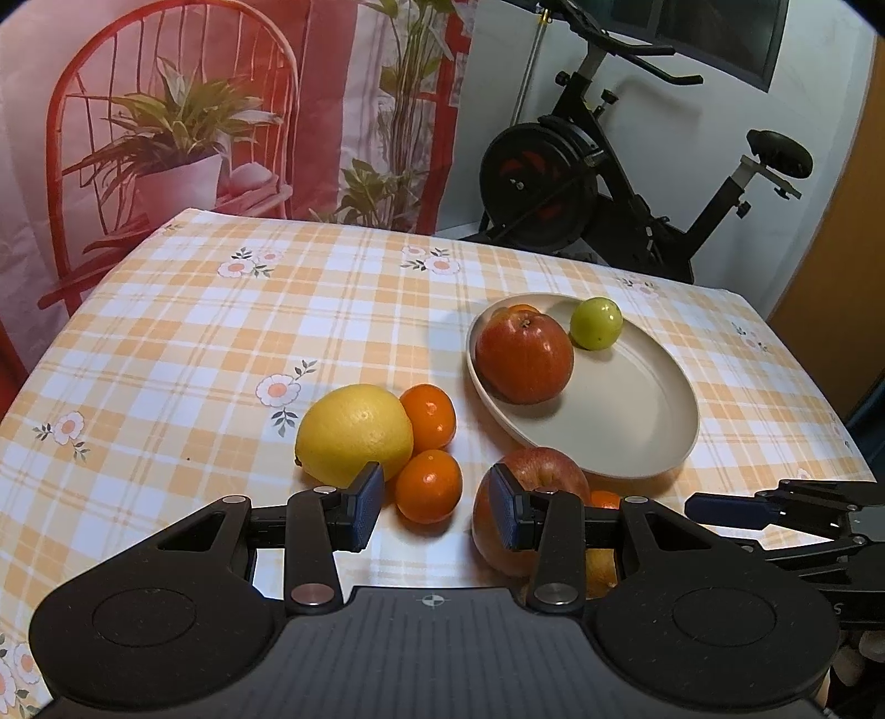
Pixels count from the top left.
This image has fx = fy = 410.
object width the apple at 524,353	0.068 meters
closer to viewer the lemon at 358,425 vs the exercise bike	The lemon
